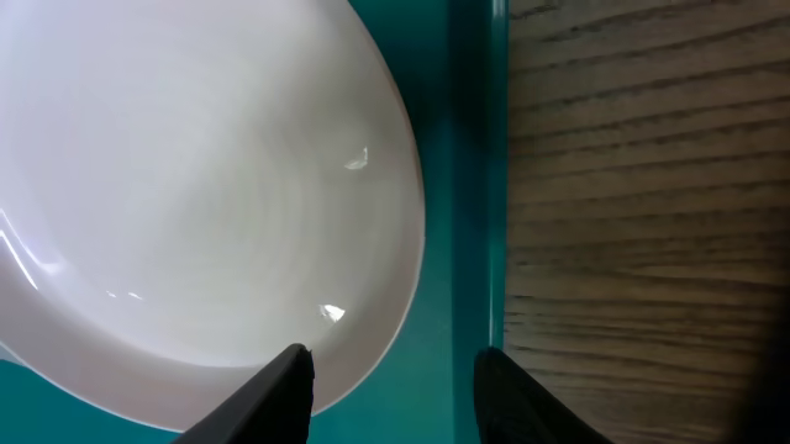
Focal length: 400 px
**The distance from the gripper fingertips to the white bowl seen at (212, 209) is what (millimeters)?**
It's 87 mm.

